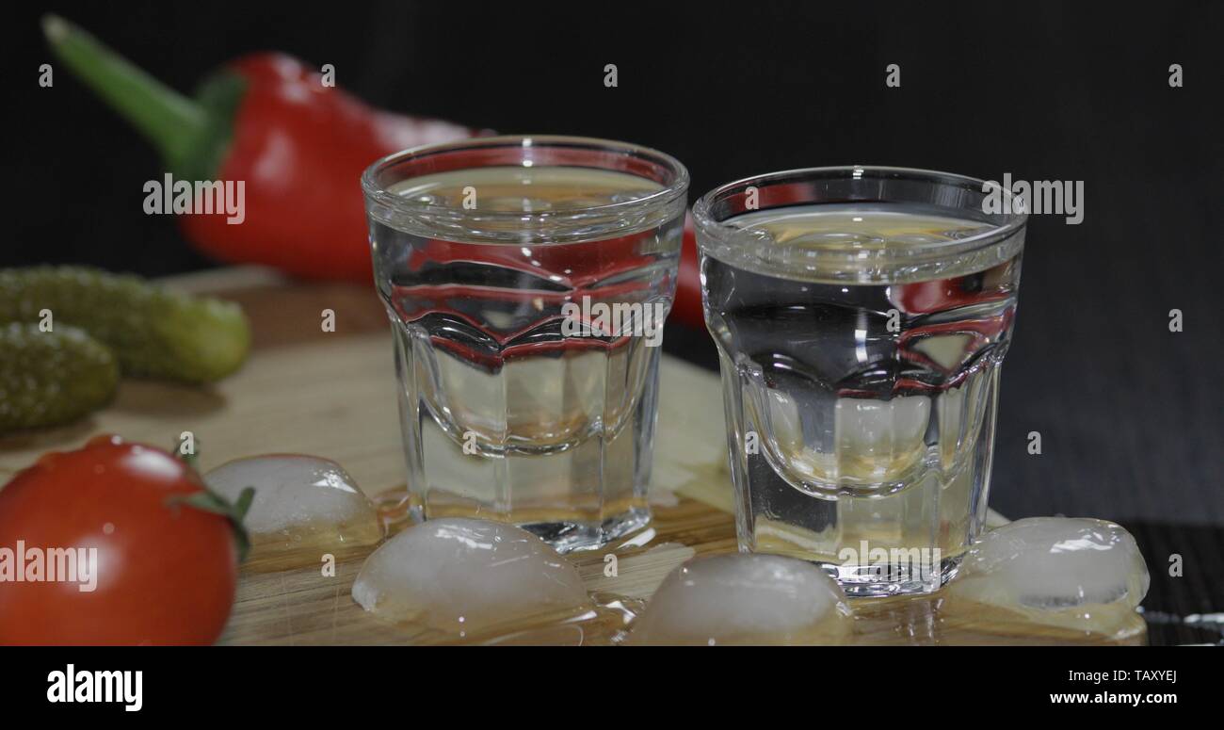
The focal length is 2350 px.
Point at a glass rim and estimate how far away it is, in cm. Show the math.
Pixel: (874, 170)
Endpoints: (698, 200), (1026, 215)
Apparent span = √((1026 - 698)² + (215 - 200)²) = 328 px
Physical span ≈ 4.7 cm
Depth = focal length · physical span / apparent span = 2350 · 4.7 / 328 = 33.7 cm
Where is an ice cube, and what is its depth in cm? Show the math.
Pixel: (468, 577)
Endpoints: (360, 575), (580, 579)
Apparent span = √((580 - 360)² + (579 - 575)²) = 220 px
Physical span ≈ 3.2 cm
Depth = focal length · physical span / apparent span = 2350 · 3.2 / 220 = 34.2 cm
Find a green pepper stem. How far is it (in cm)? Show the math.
Pixel: (131, 90)
Endpoints: (43, 20), (197, 145)
Apparent span = √((197 - 43)² + (145 - 20)²) = 198 px
Physical span ≈ 4.4 cm
Depth = focal length · physical span / apparent span = 2350 · 4.4 / 198 = 52.2 cm
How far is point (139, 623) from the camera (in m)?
0.320
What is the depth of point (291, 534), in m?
0.364
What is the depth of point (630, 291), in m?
0.356
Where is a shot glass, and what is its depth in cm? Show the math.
Pixel: (861, 362)
Endpoints: (851, 167), (873, 593)
Apparent span = √((873 - 851)² + (593 - 167)²) = 427 px
Physical span ≈ 6.2 cm
Depth = focal length · physical span / apparent span = 2350 · 6.2 / 427 = 34.1 cm
